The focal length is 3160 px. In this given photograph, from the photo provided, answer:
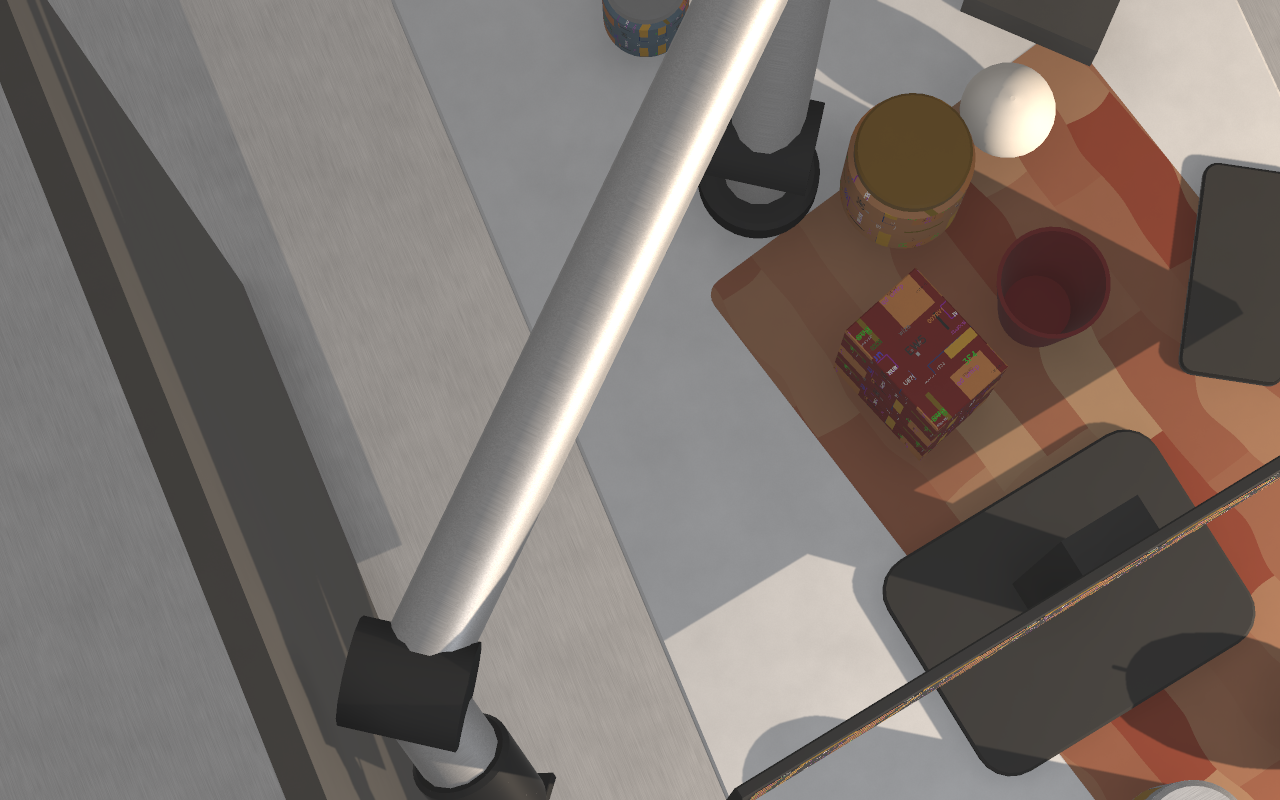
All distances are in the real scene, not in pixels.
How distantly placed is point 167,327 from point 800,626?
533mm

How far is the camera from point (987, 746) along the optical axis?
2165mm

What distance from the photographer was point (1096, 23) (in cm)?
221.1

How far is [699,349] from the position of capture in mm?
2219

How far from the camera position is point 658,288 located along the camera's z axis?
2.226 m

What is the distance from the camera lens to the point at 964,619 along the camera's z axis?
217.8cm

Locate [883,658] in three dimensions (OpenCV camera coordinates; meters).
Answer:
(0.169, 0.179, 2.185)

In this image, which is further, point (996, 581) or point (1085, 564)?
point (996, 581)

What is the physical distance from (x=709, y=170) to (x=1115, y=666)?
444 millimetres

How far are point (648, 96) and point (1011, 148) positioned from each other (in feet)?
1.508

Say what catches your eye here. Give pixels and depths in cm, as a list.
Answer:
- box [918,364]: 206.3 cm
- cup [1051,286]: 222.0 cm

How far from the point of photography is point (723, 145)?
81.99 inches

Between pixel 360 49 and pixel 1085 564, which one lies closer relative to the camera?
pixel 1085 564

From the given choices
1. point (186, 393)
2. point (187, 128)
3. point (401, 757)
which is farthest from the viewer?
point (187, 128)

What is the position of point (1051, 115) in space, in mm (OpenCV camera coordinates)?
(286, -198, 2194)

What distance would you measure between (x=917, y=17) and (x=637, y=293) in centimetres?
53.6

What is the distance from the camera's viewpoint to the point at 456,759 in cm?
183.4

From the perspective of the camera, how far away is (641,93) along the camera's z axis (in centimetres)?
224.7
